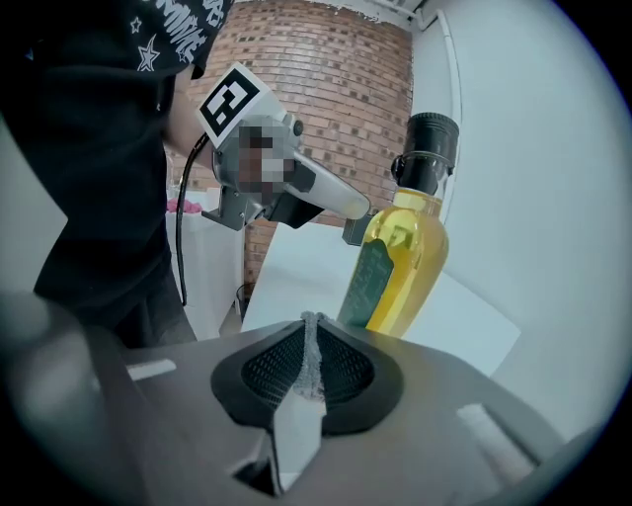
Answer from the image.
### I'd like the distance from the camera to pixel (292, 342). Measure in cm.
Approximately 9 cm.

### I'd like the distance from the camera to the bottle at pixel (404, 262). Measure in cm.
Approximately 7 cm.

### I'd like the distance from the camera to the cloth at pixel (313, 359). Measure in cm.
Approximately 9 cm.

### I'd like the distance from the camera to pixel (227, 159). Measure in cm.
Approximately 11 cm.

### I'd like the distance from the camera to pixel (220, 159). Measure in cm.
Approximately 11 cm.

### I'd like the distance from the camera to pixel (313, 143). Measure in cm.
Approximately 68 cm.

